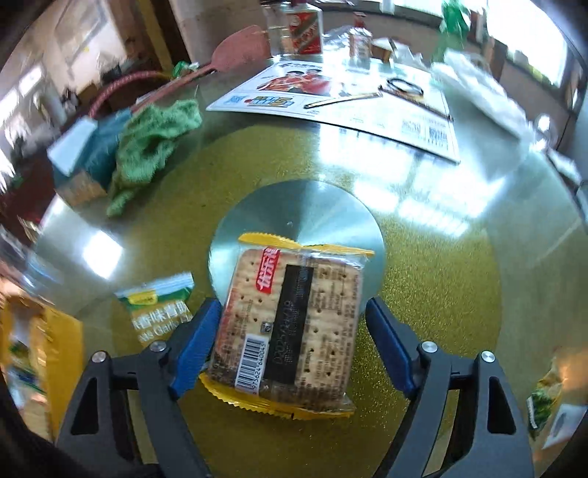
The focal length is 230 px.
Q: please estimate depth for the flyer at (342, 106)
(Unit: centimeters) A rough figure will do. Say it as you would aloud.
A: Twenty-two centimetres.
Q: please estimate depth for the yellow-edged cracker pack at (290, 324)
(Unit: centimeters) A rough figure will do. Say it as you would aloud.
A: Ten centimetres.
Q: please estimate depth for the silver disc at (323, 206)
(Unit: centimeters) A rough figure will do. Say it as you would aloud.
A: Sixteen centimetres.
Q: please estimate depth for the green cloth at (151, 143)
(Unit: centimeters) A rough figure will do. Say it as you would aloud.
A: Eighteen centimetres.
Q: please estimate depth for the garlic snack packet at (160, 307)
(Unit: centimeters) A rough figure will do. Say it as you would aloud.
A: Ten centimetres.
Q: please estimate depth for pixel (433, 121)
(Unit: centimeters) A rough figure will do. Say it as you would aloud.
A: Twenty centimetres.
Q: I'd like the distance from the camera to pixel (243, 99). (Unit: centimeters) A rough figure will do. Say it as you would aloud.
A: Twenty-five centimetres.
